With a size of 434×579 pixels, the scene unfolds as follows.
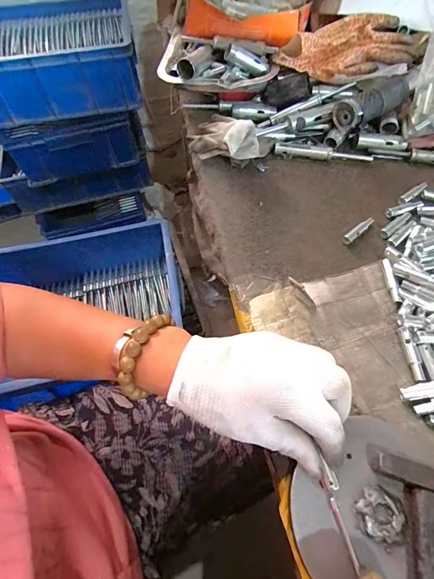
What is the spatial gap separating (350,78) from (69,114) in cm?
61.4

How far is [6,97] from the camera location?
2.224 feet

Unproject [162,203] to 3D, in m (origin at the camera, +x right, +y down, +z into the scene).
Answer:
(-0.175, -0.283, 1.071)

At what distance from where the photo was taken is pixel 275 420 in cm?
26.0

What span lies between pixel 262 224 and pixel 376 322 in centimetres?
16.9

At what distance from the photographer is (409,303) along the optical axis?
1.131ft

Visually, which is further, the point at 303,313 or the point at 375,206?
the point at 375,206

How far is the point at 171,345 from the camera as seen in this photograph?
0.289 meters

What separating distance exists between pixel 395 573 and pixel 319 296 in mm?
213

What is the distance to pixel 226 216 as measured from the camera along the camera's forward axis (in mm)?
419

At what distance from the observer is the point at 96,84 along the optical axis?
69.6cm

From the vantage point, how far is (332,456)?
25.7 cm

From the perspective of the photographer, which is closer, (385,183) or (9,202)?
(385,183)

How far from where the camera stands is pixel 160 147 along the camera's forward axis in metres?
1.338

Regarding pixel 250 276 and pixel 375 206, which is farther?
pixel 375 206

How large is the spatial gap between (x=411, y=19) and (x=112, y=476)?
76.6 centimetres

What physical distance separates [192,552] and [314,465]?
634mm

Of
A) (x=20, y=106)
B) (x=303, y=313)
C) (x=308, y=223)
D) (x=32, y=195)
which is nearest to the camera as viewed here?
(x=303, y=313)

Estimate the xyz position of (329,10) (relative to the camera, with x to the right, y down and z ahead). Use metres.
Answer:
(0.178, -0.439, 0.482)

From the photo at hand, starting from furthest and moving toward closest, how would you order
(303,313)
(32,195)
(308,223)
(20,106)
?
(32,195) > (20,106) > (308,223) > (303,313)

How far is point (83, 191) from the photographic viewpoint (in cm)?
98.2

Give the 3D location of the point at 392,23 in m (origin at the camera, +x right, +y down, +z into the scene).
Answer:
(0.261, -0.396, 0.457)

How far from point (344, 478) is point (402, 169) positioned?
39.3cm
